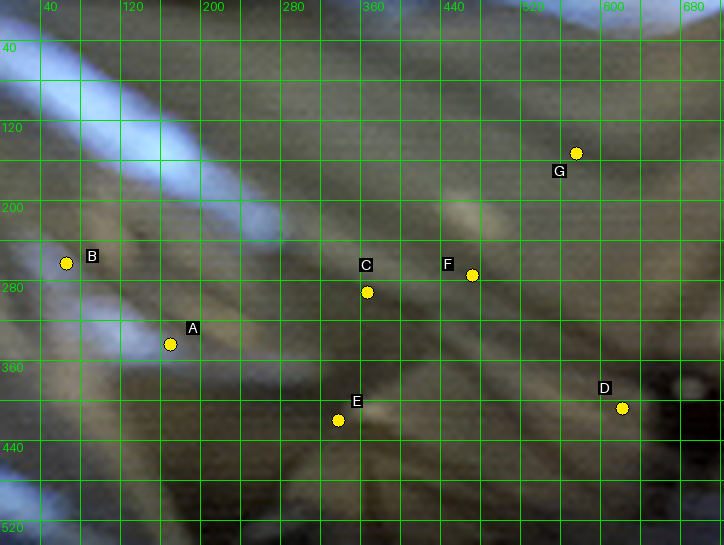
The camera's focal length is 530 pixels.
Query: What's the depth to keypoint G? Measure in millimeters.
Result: 126 millimetres.
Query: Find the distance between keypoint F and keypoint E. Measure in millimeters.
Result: 49 millimetres.
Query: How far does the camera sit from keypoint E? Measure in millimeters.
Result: 131 millimetres.
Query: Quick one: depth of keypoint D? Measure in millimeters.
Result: 124 millimetres.
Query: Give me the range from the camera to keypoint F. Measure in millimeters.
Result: 128 millimetres.
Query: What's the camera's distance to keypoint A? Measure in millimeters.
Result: 129 millimetres.
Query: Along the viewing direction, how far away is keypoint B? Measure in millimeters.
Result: 129 millimetres.
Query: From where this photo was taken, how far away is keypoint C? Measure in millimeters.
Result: 130 millimetres.
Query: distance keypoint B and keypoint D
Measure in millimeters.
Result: 138 millimetres.
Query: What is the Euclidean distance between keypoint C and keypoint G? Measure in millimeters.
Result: 61 millimetres.
